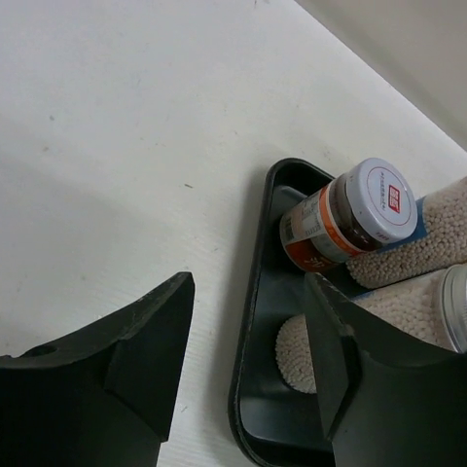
**How wide do my fingers need to spread to hold the white-lidded jar near (x=365, y=211) in cm? Digits only.**
5.5

**Where along the depth axis is the white-lidded jar near (x=365, y=211), counting from the camera in cm? Digits only.**
24.5

**Checking: how far is the black tray near (x=273, y=418) from my camera right now in cm? Digits only.**
26.2

